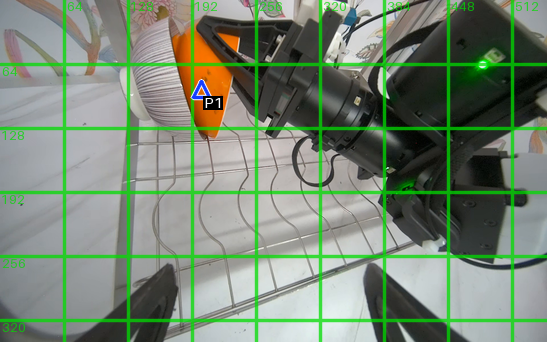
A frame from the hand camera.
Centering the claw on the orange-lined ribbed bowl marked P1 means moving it 0.059 meters left and 0.069 meters up.
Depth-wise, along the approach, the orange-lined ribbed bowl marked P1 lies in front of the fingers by 0.119 meters.
